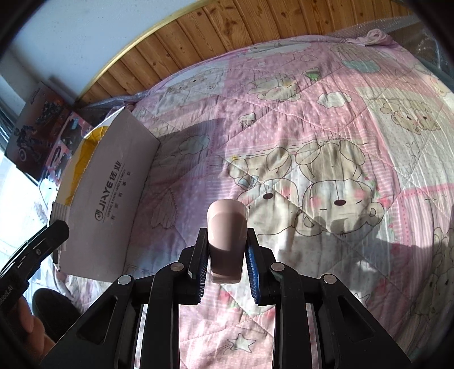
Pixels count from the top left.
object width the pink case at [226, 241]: 2 centimeters
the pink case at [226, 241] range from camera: 10 centimeters
